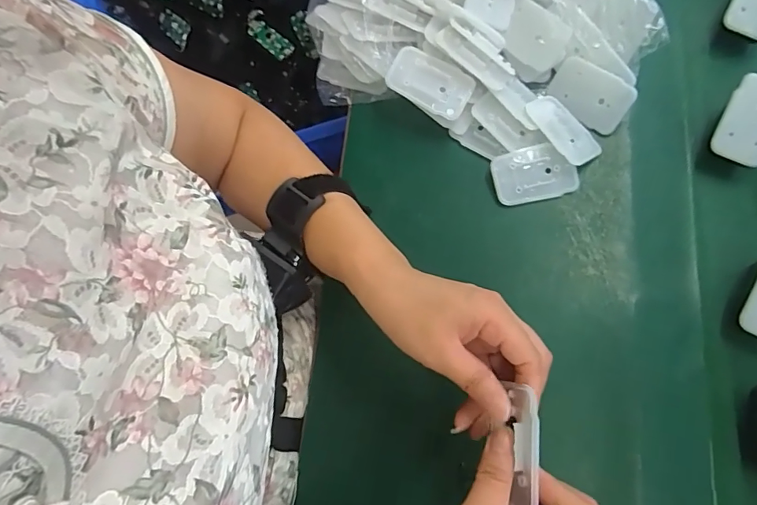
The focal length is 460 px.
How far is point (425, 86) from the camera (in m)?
0.374
